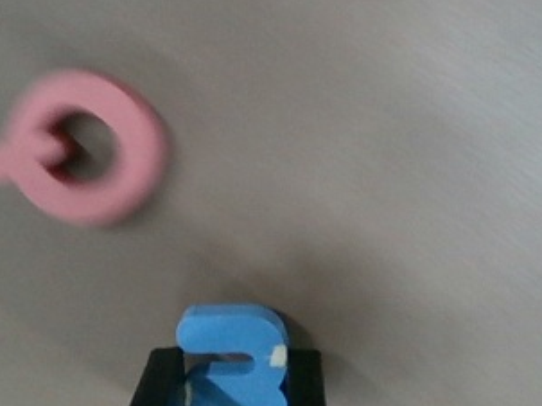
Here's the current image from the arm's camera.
depth reading for the blue letter near <232, 394>: 6.0 inches.
the pink letter near <74, 148> depth: 6.2 inches.
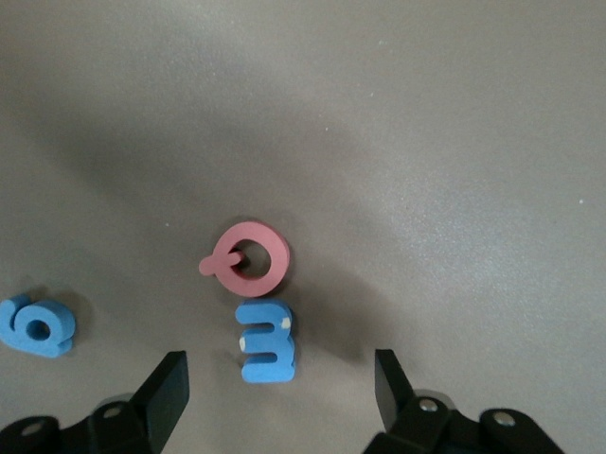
depth reading for the blue letter near <267, 340>: 6.4 inches.
point <225, 16> depth: 6.1 inches.
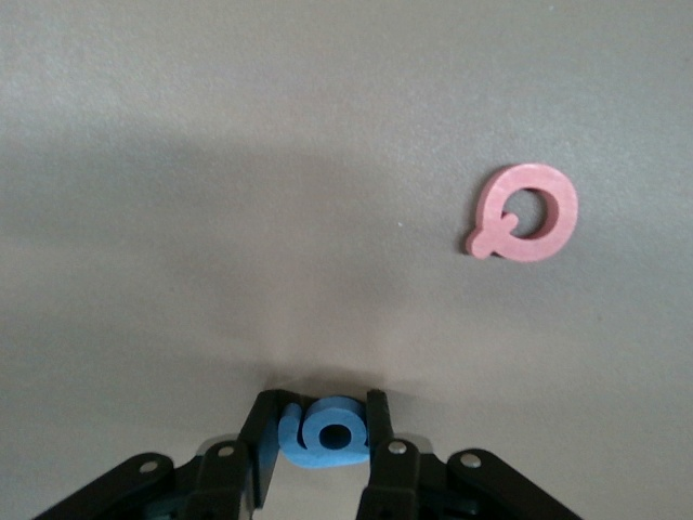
depth reading for the blue foam letter near <326, 434>: 5.8 inches.
point <630, 281> depth: 6.0 inches.
